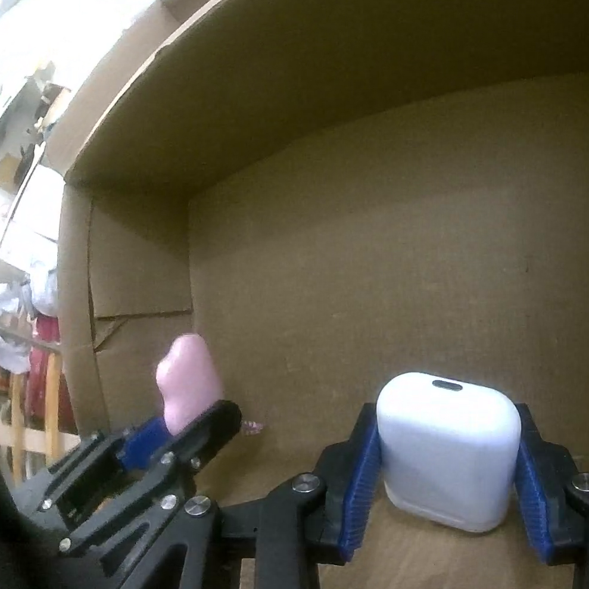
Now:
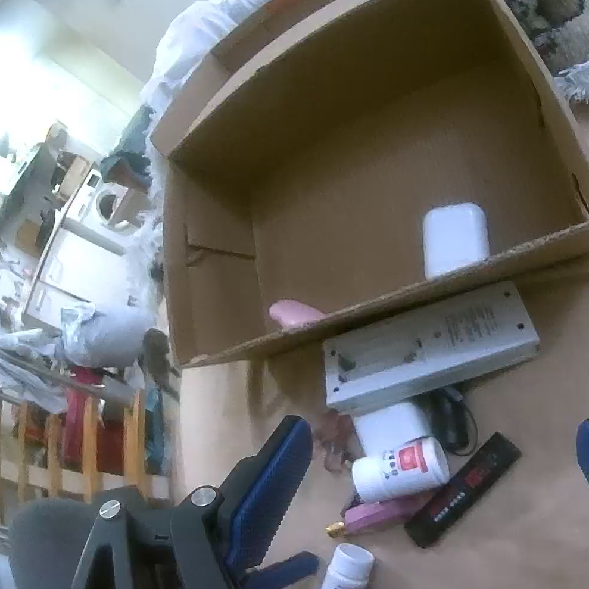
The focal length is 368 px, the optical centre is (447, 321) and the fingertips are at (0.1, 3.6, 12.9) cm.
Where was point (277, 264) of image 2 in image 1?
[218, 327]
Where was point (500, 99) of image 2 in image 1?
out of view
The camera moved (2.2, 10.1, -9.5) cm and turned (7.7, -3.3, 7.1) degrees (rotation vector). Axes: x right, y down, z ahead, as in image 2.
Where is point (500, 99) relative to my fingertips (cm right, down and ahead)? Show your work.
Match in image 1: out of view, so can't triangulate
Depth ≈ 23.0 cm
Right of the camera ≈ 3.9 cm
Down from the camera ≈ -16.2 cm
Offset = (right, down, depth) - fingertips = (3.9, -16.2, 23.0) - (0.1, 3.6, 12.9) = (3.8, -19.8, 10.1) cm
Is that point where the fingertips would close? no
